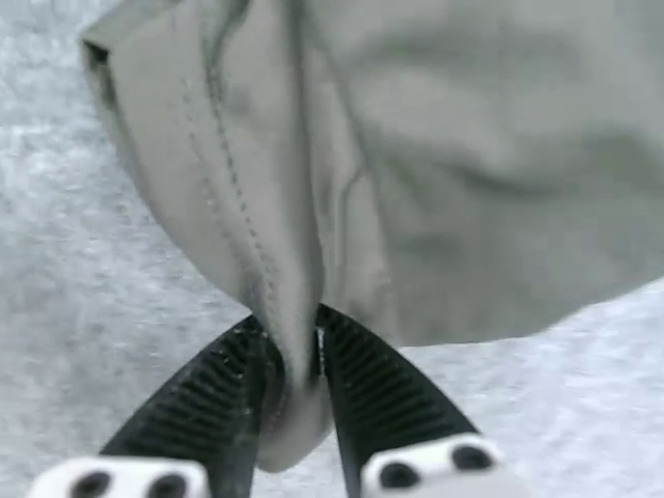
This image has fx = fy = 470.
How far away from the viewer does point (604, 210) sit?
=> Somewhere near 6.0 inches.
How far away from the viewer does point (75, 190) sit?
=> Somewhere near 5.6 inches.
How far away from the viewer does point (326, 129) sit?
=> Somewhere near 5.2 inches.
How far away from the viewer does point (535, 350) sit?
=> Somewhere near 7.8 inches.
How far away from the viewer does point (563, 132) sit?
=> Somewhere near 5.4 inches.
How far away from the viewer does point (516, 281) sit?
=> Somewhere near 6.2 inches.
